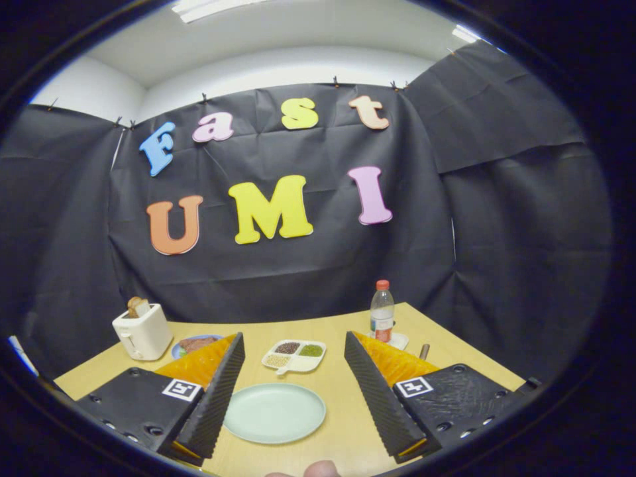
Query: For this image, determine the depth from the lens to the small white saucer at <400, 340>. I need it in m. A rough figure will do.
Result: approximately 0.51 metres
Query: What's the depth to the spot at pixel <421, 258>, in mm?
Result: approximately 953 millimetres
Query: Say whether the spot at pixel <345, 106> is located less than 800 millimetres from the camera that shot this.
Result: nope
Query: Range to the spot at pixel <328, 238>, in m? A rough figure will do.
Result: approximately 0.93 metres
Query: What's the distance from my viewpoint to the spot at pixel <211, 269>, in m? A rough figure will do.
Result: approximately 0.86 metres
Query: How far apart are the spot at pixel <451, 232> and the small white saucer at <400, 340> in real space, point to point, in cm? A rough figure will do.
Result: approximately 71 centimetres
